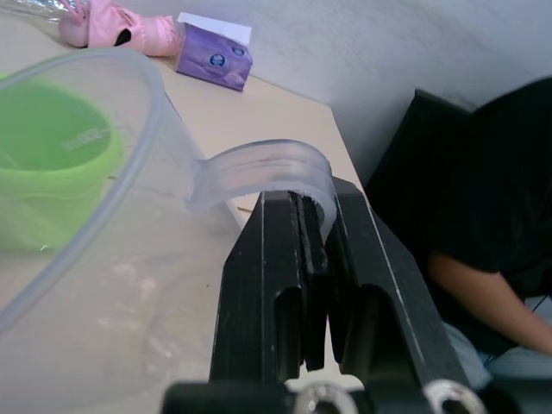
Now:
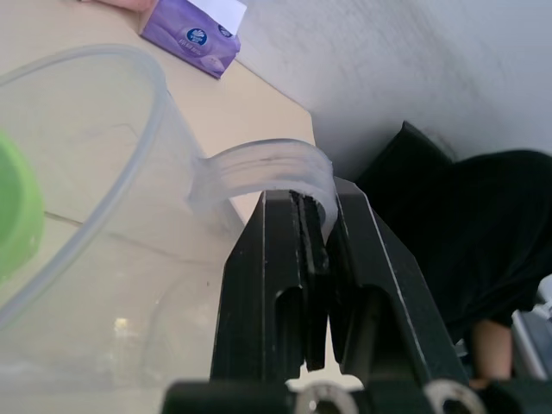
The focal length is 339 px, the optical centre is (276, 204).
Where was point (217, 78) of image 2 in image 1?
[240, 90]
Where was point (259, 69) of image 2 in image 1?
[274, 79]
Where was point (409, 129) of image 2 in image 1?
[421, 95]
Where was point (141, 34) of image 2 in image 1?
[176, 70]
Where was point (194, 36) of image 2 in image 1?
[215, 60]
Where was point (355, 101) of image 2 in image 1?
[366, 85]
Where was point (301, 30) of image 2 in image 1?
[301, 37]
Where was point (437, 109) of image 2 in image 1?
[447, 71]
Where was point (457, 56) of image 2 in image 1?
[448, 17]
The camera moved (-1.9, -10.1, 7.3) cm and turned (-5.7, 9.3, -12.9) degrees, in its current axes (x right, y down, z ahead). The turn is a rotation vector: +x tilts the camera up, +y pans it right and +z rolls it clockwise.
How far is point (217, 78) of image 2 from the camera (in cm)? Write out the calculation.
Match in image 1: (240, 90)
Lens distortion: small
With the camera's turn undone = (240, 90) rotated by (5.7, -9.3, 12.9) degrees = (213, 36)
Shift in y = 36 - 78 = -42 px
Pixels from centre = 36 - 204 = -168 px
Depth = (focal length × move down - pixels from centre × move ahead) / shift = (339 × (-10.1) - (-168) × 7.3) / (-42) = (-3423.9 - (-1226.4)) / (-42) = -2197.5 / (-42) = 52.3 cm
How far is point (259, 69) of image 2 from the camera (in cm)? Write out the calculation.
Match in image 1: (274, 79)
Lens distortion: small
With the camera's turn undone = (274, 79) rotated by (5.7, -9.3, 12.9) degrees = (251, 35)
Shift in y = 35 - 69 = -34 px
Pixels from centre = 35 - 204 = -169 px
Depth = (focal length × move down - pixels from centre × move ahead) / shift = (339 × (-10.1) - (-169) × 7.3) / (-34) = (-3423.9 - (-1233.7)) / (-34) = -2190.2 / (-34) = 64.4 cm
